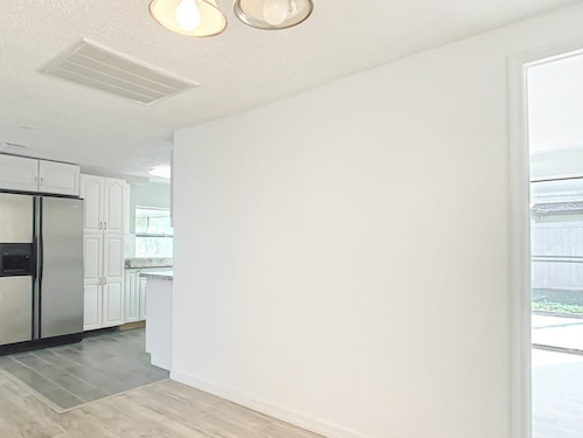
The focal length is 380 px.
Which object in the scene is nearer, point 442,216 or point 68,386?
point 442,216

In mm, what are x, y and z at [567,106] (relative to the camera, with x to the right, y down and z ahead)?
(2355, -955, 3406)

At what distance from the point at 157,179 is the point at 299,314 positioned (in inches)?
185

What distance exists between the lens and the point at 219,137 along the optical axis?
3.41m

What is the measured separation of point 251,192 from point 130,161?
9.19 feet

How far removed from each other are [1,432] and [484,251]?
3.33m

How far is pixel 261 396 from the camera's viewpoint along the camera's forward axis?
9.74ft

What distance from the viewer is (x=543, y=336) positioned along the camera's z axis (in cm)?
529

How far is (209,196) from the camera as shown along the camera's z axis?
3462mm

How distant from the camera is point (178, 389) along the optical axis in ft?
11.1

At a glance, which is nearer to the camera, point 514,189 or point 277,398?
point 514,189

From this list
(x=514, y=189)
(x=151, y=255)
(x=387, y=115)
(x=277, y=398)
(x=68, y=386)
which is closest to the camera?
(x=514, y=189)

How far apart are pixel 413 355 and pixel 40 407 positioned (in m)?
2.93

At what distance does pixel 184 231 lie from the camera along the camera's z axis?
3.67 meters

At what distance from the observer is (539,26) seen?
1.97 m

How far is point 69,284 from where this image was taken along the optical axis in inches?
196

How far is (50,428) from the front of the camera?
103 inches

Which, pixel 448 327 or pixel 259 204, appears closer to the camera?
pixel 448 327

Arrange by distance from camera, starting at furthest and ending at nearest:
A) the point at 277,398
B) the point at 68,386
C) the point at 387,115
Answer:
1. the point at 68,386
2. the point at 277,398
3. the point at 387,115

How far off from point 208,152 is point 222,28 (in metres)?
2.30

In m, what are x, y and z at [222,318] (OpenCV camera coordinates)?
(-0.60, 0.87, 3.29)

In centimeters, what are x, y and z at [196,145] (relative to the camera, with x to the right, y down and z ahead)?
(-90, -69, 360)

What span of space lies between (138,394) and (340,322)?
2.01 meters
